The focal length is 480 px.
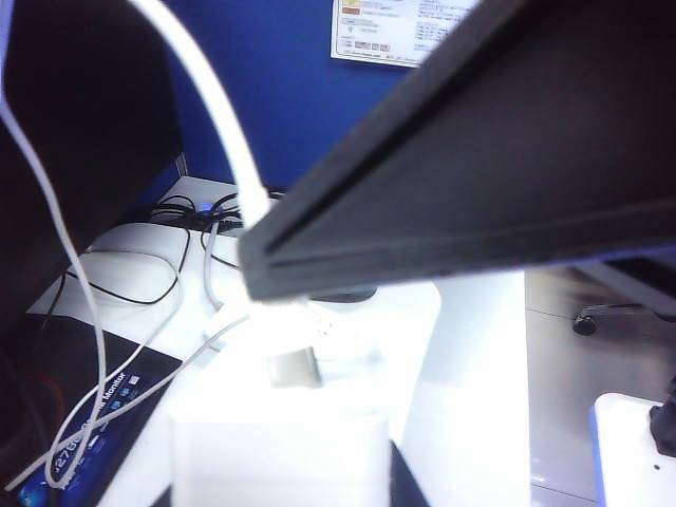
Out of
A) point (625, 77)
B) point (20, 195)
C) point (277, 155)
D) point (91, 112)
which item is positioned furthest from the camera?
point (277, 155)

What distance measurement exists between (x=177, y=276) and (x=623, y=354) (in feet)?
4.90

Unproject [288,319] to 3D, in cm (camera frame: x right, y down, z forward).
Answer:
(-1.0, 1.1, 8.0)

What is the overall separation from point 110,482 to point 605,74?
48.1cm

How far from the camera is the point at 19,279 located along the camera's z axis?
366 mm

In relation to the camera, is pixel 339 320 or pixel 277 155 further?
pixel 277 155

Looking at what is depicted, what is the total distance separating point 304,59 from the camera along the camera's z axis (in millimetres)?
683

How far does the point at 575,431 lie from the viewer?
1357 millimetres

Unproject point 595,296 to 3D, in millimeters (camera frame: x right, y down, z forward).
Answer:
(902, 151, 1753)

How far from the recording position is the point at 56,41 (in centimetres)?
34.9

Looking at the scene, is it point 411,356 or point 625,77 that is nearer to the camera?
point 625,77

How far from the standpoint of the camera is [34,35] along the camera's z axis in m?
0.33

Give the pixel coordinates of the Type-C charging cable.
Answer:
[227, 125]

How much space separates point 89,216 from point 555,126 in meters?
0.45

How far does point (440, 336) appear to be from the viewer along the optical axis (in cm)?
61.6

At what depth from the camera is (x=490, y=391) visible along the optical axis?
0.56 metres

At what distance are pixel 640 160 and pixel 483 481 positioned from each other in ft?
1.63

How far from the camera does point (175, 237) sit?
66.1 centimetres
